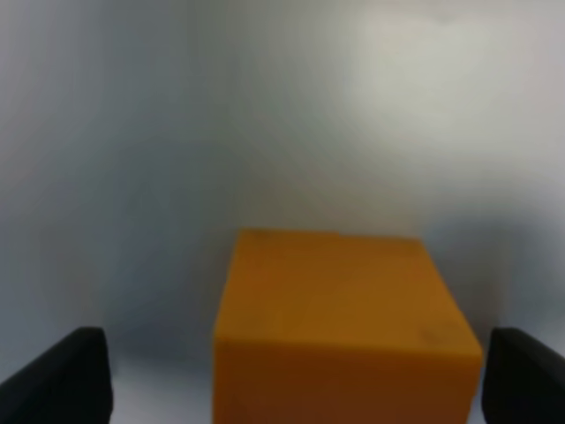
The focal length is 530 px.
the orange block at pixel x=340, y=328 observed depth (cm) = 9.3
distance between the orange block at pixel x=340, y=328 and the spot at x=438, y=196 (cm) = 4.7
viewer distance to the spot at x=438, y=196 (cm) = 12.4
